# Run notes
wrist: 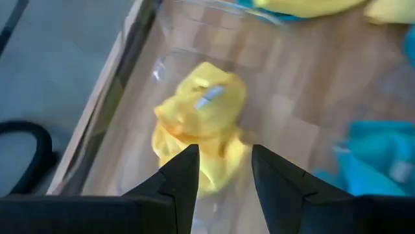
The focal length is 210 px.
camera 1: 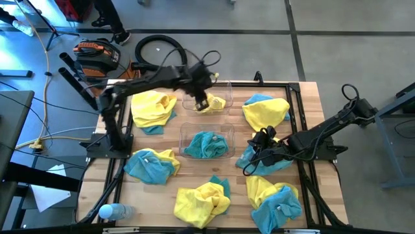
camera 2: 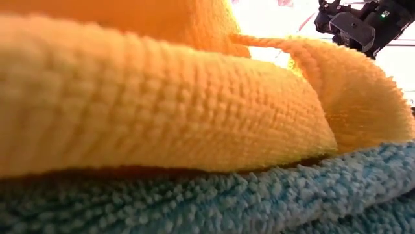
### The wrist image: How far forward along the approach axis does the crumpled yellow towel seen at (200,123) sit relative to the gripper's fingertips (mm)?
108 millimetres.

